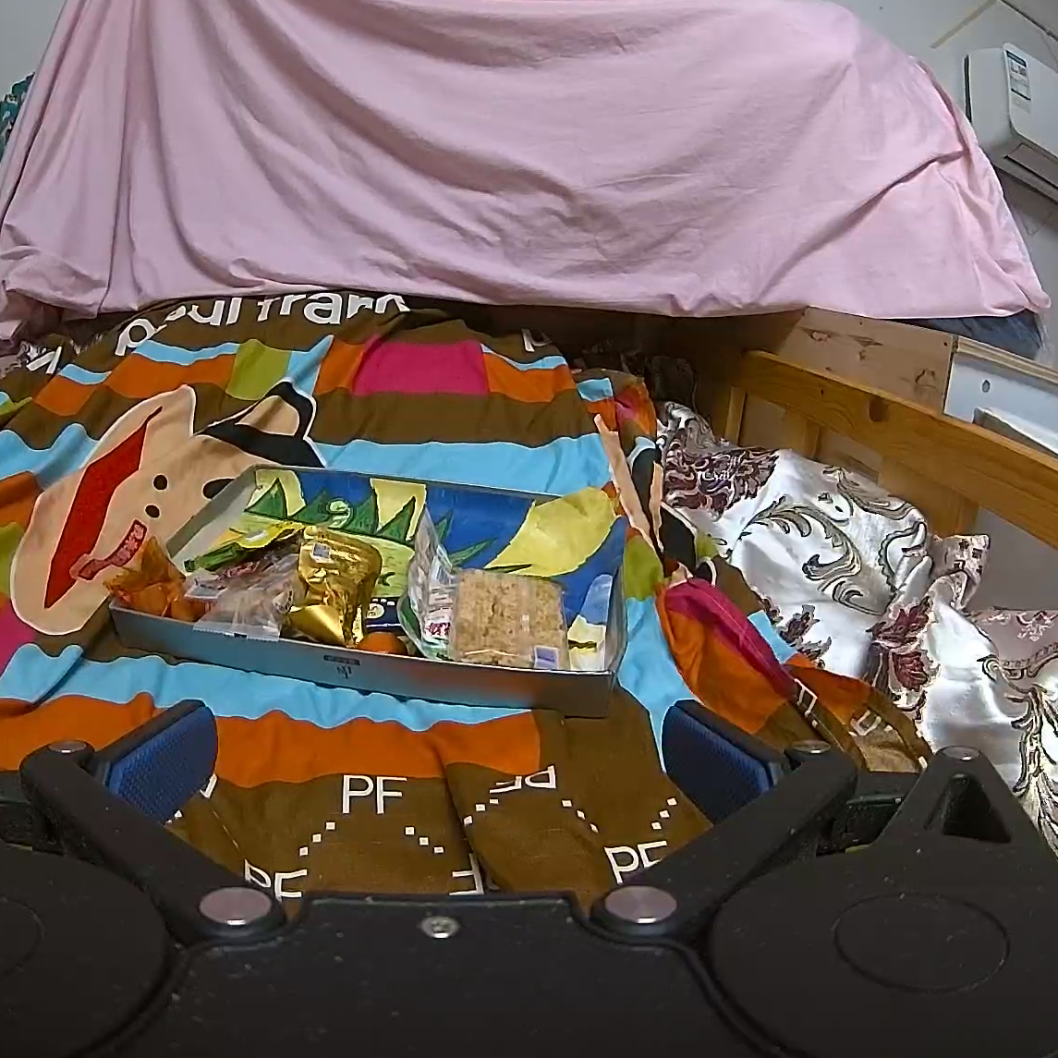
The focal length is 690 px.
<question>Suppose I flip the picture like a mirror. Where does the orange wrapped snack land relative to the gold foil packet at pixel x=334, y=591: right or left?</question>
<answer>right</answer>
<question>If the orange wrapped snack were shoved straight away from the gold foil packet at pixel x=334, y=591, which way would it slide in the camera's view, left or right?</question>
<answer>left</answer>
